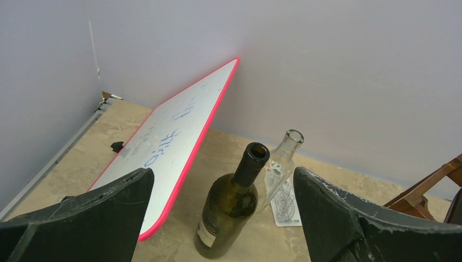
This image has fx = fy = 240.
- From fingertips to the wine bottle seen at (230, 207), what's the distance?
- Approximately 191 millimeters.
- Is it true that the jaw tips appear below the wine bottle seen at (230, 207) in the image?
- No.
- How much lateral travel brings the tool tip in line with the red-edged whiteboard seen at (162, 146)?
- 107 millimeters left.
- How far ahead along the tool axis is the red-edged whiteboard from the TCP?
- Approximately 156 millimeters.
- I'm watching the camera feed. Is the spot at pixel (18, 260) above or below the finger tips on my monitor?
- Below.
